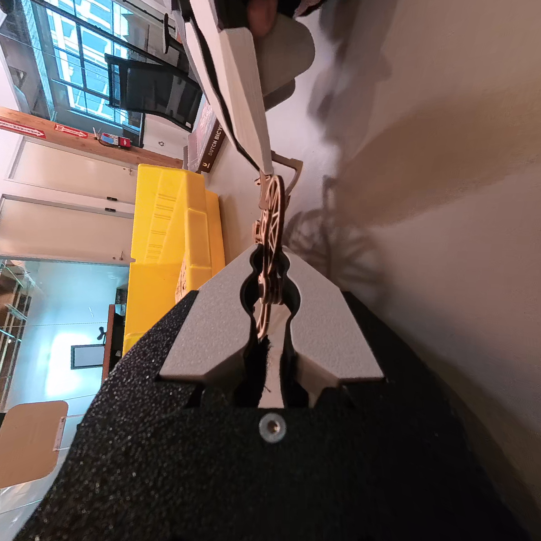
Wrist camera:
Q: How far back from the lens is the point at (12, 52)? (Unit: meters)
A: 3.339 meters from the camera.
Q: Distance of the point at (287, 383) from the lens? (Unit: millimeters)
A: Approximately 162 millimeters.
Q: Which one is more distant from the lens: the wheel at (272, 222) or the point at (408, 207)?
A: The wheel at (272, 222), by depth.
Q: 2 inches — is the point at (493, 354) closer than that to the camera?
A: No.
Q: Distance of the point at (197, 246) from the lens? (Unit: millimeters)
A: It's about 256 millimeters away.
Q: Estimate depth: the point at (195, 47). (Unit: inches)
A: It's 5.5 inches away.
